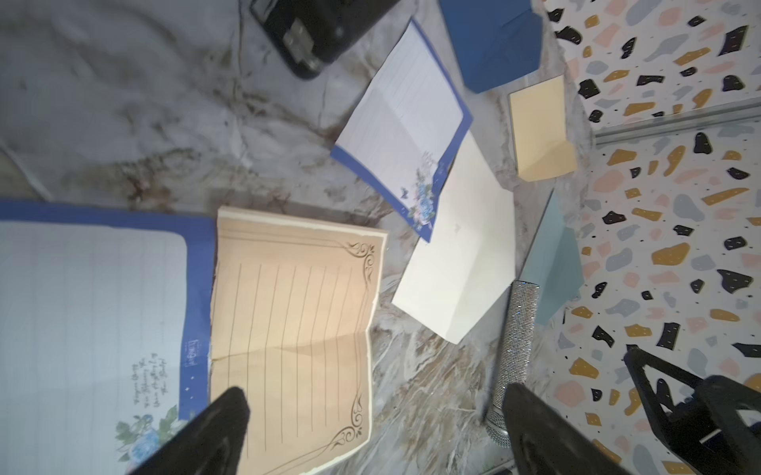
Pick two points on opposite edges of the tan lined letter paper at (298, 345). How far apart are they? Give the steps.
Physical span: about 13.4 cm
Opposite edges: (211, 338), (370, 351)
Apparent span = sqrt((370 - 211)^2 + (351 - 338)^2) = 160 px
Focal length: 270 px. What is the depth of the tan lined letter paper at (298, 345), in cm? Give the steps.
Distance from the camera = focal length * physical span / apparent span = 270 * 13.4 / 160 = 22.6 cm
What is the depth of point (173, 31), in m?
0.145
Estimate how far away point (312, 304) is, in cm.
21.4
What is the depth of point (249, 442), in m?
0.193
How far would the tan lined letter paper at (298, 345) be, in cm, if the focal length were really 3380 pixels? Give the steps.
Distance from the camera = focal length * physical span / apparent span = 3380 * 13.4 / 160 = 283.1 cm
